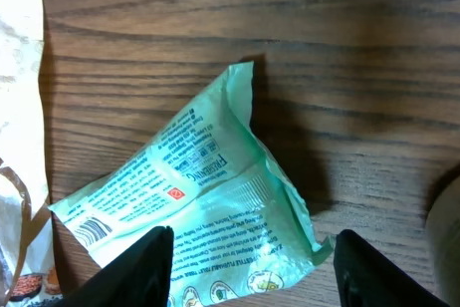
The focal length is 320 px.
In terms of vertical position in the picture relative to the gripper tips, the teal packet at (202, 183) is further up.
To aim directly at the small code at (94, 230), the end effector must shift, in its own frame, down.
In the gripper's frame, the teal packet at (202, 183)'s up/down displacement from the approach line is 0.5 cm up.
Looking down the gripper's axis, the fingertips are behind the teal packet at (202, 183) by 2.3 cm.
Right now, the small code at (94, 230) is 8.9 cm from the gripper tips.
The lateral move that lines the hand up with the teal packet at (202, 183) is 1.9 cm to the left.
